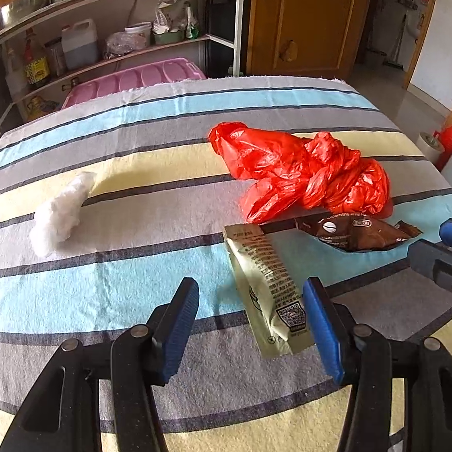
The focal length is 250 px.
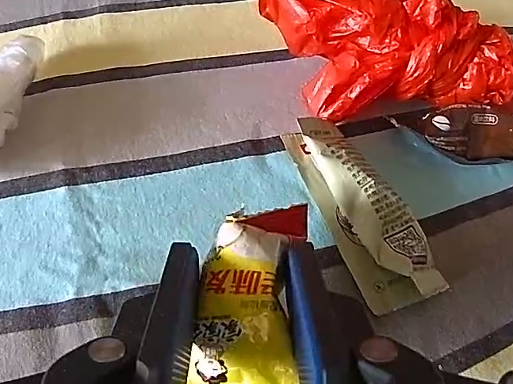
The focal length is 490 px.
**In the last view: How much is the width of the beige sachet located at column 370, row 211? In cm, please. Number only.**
2.7

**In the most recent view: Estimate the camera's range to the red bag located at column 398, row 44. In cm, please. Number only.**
18.3

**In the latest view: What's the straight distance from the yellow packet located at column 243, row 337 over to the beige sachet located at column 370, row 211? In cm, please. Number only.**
7.4

